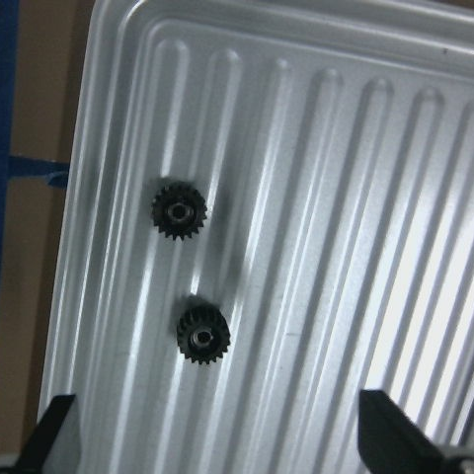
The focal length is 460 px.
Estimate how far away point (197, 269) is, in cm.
19.0
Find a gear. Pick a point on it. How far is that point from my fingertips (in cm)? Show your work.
Where the fingertips would meet: at (215, 402), depth ≈ 16.0 cm
Gear: at (202, 326), depth ≈ 18.4 cm
Forward = object depth − fingertip depth = 18.4 − 16.0 = 2.4 cm
Right of the fingertips ≈ -0.3 cm
Down from the fingertips ≈ -2.2 cm
Total distance = √(forward² + right² + down²) = √(2.4² + (-0.3)² + (-2.2)²) = 3.3 cm
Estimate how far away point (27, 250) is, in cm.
18.9
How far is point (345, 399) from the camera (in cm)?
20.3
